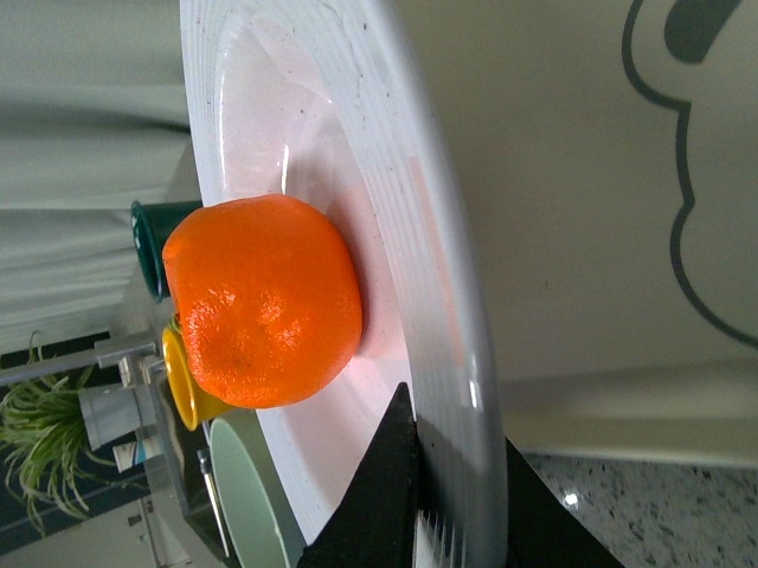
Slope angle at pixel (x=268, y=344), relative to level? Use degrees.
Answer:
66 deg
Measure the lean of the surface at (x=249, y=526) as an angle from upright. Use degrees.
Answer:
72 deg
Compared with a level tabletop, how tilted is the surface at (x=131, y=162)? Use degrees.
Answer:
90 deg
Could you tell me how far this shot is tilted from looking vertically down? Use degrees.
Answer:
53 deg
